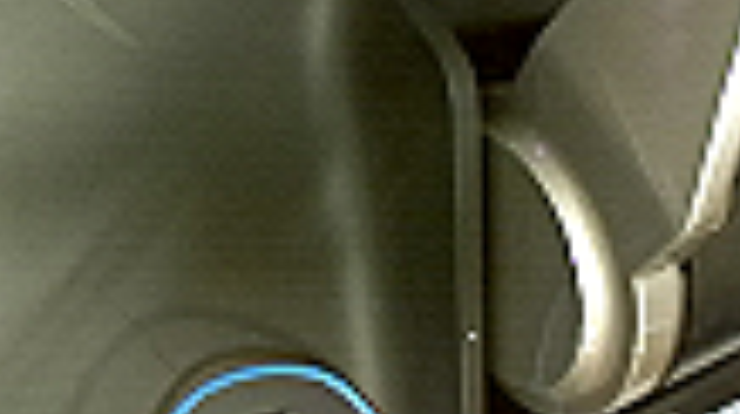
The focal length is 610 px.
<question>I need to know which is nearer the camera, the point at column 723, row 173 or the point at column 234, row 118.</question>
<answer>The point at column 723, row 173, I think.</answer>
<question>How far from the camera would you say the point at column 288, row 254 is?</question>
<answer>I'd say 9.0 in.</answer>
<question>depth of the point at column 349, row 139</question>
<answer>Around 8.8 in.</answer>
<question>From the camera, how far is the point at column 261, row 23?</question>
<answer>8.2 in, roughly.</answer>
